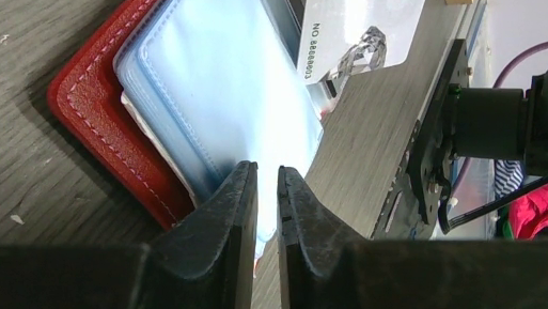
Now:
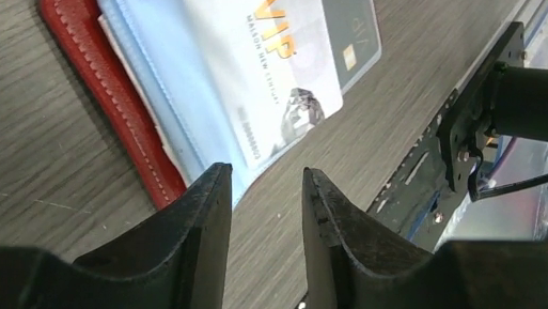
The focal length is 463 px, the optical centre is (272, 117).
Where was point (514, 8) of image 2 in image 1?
[455, 25]
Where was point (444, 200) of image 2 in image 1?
[419, 234]
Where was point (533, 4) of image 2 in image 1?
[468, 18]
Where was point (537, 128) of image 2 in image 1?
[498, 146]
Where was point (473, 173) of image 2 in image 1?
[442, 204]
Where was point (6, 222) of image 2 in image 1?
out of view
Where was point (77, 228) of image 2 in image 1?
out of view
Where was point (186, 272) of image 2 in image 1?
on the gripper
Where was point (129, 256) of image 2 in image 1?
on the gripper
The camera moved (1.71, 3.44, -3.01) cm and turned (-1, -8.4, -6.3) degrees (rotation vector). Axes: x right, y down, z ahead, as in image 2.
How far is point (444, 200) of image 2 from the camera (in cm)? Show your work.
Match in image 1: (419, 234)
Lens distortion: small
With the camera's turn undone = (419, 234) rotated by (1, 8.4, 6.3) degrees = (482, 252)
Shift in y = 252 - 200 = 52 px
Pixels from centre = 252 - 117 = 135 px
Depth = (focal length * move down - pixels from centre * move ahead) / shift = (463 * 3.44 - 135 * (-3.01)) / 52 = (1592.72 - (-406.35)) / 52 = 1999.07 / 52 = 38.4 cm
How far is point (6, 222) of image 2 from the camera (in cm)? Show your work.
Match in image 1: out of view, so can't triangulate
Estimated depth ~ 12.6 cm
